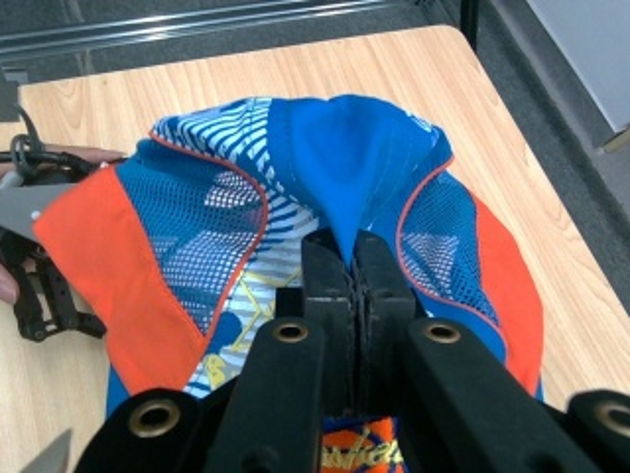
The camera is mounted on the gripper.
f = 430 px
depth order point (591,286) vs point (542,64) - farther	point (542,64)
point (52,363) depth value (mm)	321
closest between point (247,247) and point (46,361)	point (247,247)
